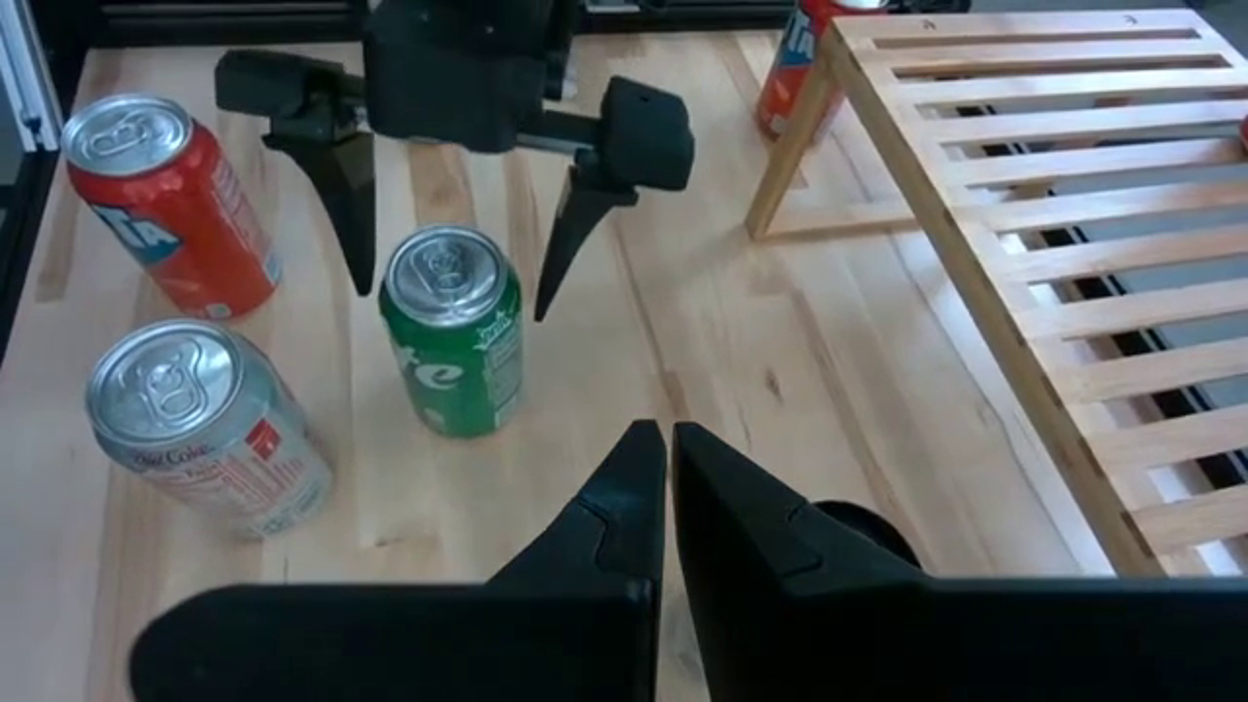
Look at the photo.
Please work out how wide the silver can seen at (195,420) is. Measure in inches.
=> 2.6
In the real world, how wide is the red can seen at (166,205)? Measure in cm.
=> 6.7
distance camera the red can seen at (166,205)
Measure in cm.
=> 30.4
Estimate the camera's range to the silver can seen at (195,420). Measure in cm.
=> 23.8
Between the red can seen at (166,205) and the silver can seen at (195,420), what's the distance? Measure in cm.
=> 13.0
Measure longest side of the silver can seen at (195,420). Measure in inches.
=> 4.8
